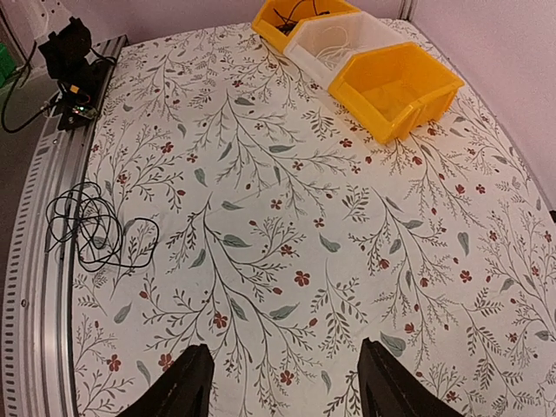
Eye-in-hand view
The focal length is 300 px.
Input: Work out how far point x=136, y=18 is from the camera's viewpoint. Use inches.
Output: Approximately 21.7 in.
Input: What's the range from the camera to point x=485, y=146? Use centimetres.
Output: 40.1 cm.
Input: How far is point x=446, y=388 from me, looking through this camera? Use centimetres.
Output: Roughly 23.9 cm.
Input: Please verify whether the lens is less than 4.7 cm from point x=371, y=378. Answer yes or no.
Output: No.
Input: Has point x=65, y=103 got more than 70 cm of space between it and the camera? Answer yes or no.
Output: No.
